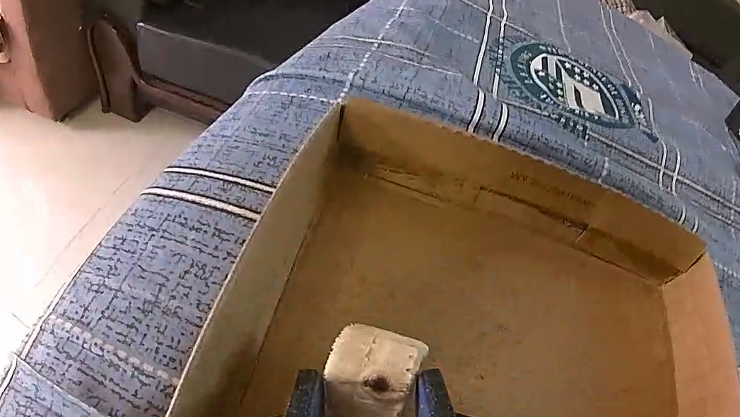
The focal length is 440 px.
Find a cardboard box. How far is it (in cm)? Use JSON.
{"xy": [570, 317], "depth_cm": 17.5}
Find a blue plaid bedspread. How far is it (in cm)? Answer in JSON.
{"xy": [480, 42], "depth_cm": 29.5}
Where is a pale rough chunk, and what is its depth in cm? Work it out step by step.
Position in the image: (370, 372)
Opposite edges: (326, 360), (412, 388)
Size in the image = sqrt((412 - 326)^2 + (388 - 360)^2) = 90 px
Physical size: about 2.4 cm
Depth = focal length * physical size / size in the image = 440 * 2.4 / 90 = 11.7 cm
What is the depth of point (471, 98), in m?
0.237
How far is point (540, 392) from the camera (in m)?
0.152
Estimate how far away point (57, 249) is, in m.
0.906
